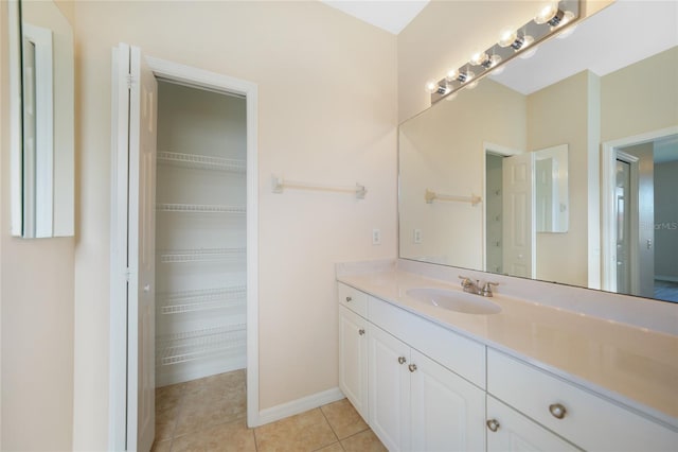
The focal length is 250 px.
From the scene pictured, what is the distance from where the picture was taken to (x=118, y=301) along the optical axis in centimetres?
111

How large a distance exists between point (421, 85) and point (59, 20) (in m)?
1.90

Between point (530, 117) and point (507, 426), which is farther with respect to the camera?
point (530, 117)

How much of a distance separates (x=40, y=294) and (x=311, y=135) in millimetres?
1478

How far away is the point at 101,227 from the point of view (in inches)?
47.2

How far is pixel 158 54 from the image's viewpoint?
131cm

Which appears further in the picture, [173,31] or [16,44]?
[173,31]

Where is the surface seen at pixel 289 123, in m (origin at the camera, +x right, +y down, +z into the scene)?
(-0.32, -0.65, 1.59)

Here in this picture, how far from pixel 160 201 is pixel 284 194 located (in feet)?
3.54

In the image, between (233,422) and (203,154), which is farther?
(203,154)

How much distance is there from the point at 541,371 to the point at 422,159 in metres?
1.45

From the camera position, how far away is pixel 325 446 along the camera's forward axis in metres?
1.35

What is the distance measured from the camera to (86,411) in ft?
3.91

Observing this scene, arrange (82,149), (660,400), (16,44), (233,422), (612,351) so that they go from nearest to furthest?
1. (660,400)
2. (612,351)
3. (16,44)
4. (82,149)
5. (233,422)

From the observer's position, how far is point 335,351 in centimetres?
172

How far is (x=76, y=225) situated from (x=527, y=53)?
228 centimetres

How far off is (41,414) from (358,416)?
1.50 metres

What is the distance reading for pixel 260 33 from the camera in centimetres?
153

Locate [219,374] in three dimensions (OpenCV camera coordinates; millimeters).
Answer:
(-988, 1225, 2055)

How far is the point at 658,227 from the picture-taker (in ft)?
2.77

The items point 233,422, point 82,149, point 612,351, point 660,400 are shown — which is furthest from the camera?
point 233,422

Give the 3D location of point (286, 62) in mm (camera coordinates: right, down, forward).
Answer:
(-337, -1052, 1593)

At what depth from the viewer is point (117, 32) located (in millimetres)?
1228
